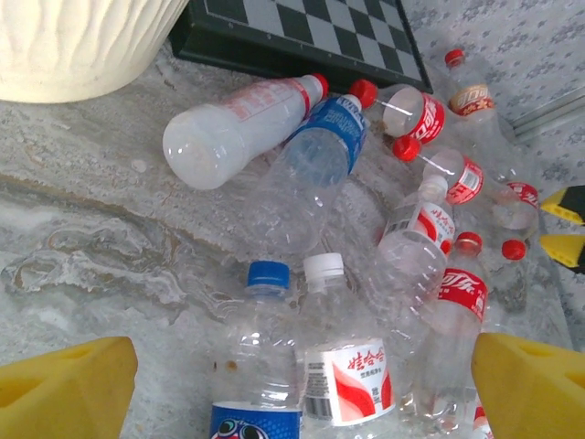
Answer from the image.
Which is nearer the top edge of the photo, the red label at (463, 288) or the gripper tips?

the red label at (463, 288)

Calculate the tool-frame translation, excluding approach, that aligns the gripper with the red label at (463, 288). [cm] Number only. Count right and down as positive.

17.0, 15.3

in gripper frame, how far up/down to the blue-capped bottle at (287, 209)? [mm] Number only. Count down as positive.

40

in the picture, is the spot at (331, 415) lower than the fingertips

yes

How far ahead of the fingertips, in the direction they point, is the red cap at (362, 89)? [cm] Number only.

35.5

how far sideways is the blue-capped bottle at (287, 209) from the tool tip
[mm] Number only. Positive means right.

-11

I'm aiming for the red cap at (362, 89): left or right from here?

right

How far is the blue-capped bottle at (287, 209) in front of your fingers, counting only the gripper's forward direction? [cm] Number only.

18.3

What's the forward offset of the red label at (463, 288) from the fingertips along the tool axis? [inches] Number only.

9.4

